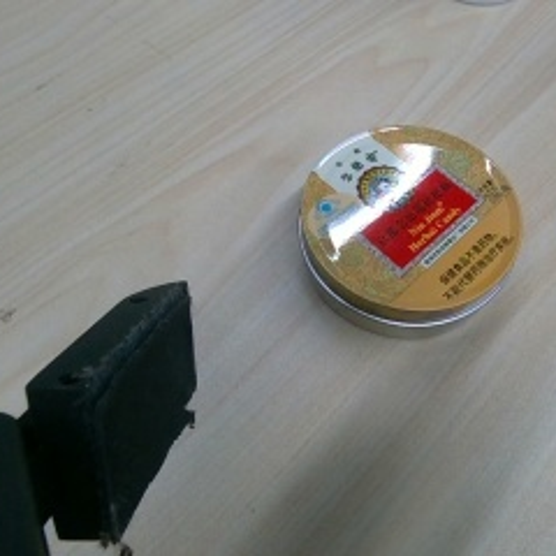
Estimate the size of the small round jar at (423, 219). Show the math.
Real span ≈ 7.1 cm
Endpoints: (314, 274), (507, 178)
Span in pixels = √((507 − 314)² + (274 − 178)²) = 216 px
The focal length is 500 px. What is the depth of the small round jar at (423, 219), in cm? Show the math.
Distance from the camera = focal length × real span ÷ span in pixels = 500 × 7.1 ÷ 216 = 16.4 cm
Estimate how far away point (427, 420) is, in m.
0.15
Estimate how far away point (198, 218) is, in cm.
18.2
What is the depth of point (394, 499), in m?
0.14
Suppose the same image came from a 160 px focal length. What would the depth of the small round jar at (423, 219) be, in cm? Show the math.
Distance from the camera = focal length × real span ÷ span in pixels = 160 × 7.1 ÷ 216 = 5.3 cm
